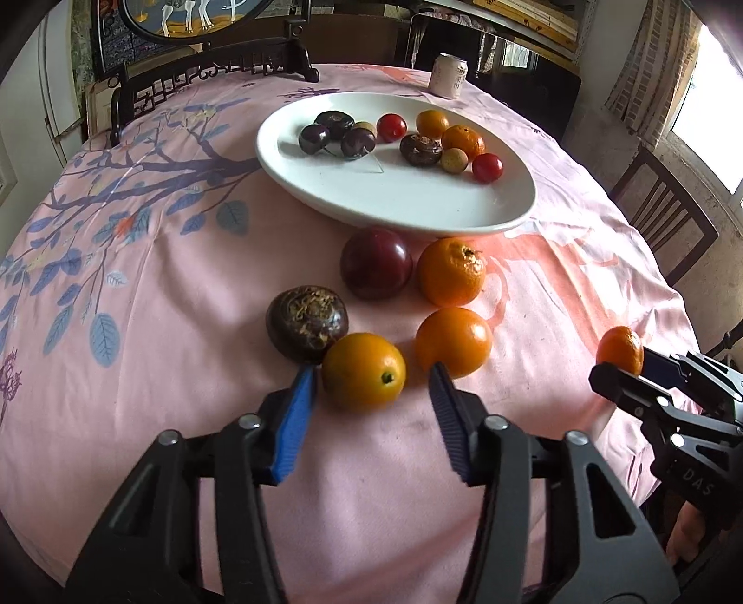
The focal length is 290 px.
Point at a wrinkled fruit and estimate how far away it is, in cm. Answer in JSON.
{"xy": [308, 317], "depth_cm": 12.7}
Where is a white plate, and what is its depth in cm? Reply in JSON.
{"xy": [372, 189], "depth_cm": 21.3}
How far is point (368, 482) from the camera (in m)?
0.107
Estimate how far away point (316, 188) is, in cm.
20.1
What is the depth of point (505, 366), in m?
0.150
